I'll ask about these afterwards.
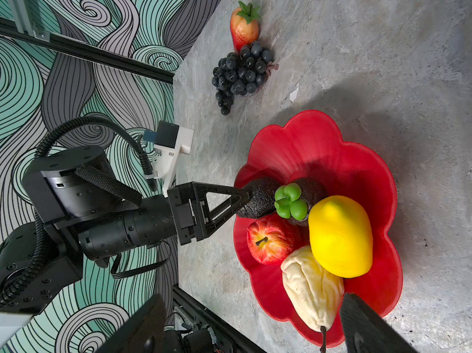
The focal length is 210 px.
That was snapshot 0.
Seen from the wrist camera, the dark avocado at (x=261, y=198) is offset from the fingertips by 0.6 in right.
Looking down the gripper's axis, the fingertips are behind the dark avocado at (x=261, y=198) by 7.9 in.
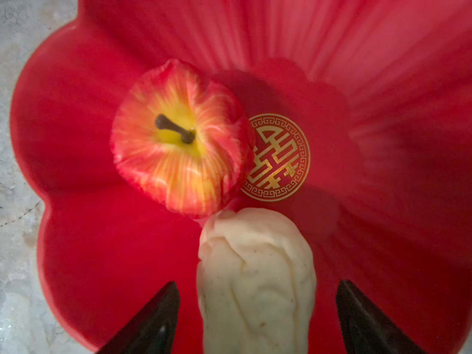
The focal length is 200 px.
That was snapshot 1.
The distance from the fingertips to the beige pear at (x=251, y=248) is 1.0 in.
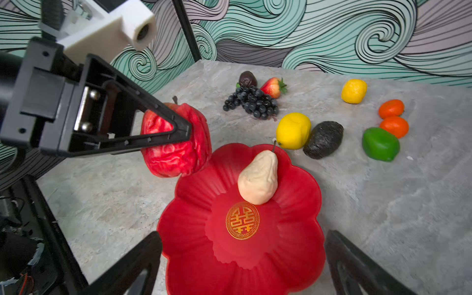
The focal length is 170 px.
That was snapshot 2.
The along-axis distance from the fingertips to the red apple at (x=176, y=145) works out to 2.7 in.
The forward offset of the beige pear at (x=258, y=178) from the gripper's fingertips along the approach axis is 5.9 in.
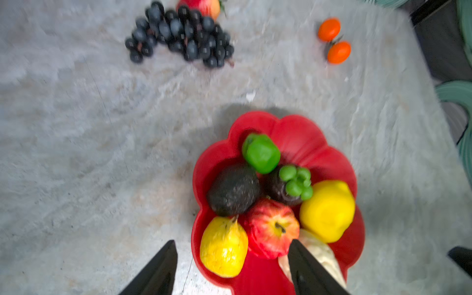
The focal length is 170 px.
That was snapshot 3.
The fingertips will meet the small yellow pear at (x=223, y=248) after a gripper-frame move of 0.3 in left, 2.5 in down and 1.7 in forward.
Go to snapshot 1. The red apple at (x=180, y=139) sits 3.2 in from the camera.
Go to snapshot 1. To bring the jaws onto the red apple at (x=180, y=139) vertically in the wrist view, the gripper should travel 2.5 in up.
